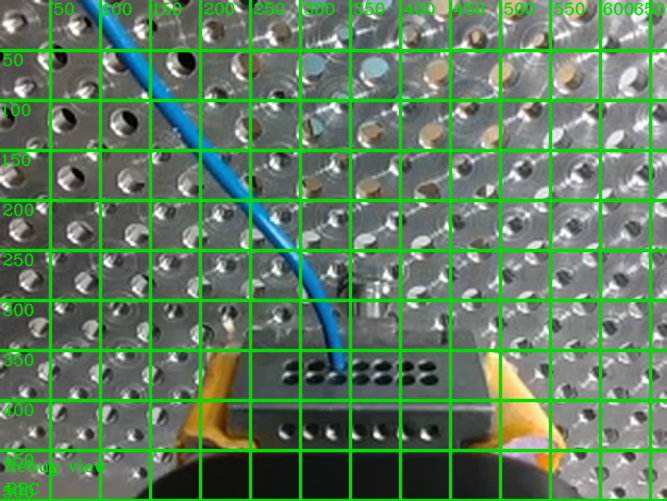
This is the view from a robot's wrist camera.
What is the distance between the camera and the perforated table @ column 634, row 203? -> 24.5 centimetres
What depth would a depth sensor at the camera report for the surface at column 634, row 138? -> 23.5 centimetres
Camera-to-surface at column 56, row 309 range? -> 27.3 centimetres
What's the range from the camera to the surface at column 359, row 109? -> 23.5 centimetres
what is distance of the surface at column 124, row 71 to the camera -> 23.5 centimetres
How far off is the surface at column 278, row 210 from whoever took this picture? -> 25.3 centimetres
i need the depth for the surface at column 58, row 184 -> 25.0 centimetres
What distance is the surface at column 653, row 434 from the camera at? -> 29.2 centimetres
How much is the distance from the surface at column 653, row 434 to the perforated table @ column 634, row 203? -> 10.6 centimetres
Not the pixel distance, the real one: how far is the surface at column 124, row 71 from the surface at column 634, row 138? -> 16.6 centimetres
